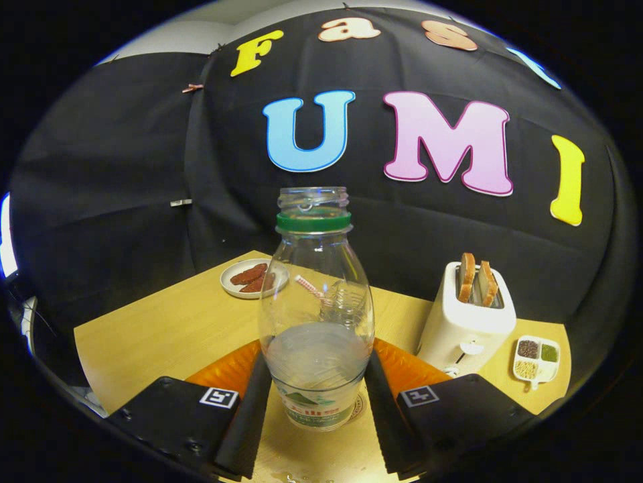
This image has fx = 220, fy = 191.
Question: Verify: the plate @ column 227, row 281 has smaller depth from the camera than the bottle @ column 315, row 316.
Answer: Nope.

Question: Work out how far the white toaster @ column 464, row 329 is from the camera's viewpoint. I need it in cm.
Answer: 20.5 cm.

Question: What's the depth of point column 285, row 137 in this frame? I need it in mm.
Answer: 627 mm.

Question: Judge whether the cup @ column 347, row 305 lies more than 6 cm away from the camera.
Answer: Yep.

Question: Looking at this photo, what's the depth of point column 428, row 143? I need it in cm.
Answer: 44.5 cm.

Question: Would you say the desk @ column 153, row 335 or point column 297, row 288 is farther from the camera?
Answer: The desk @ column 153, row 335.

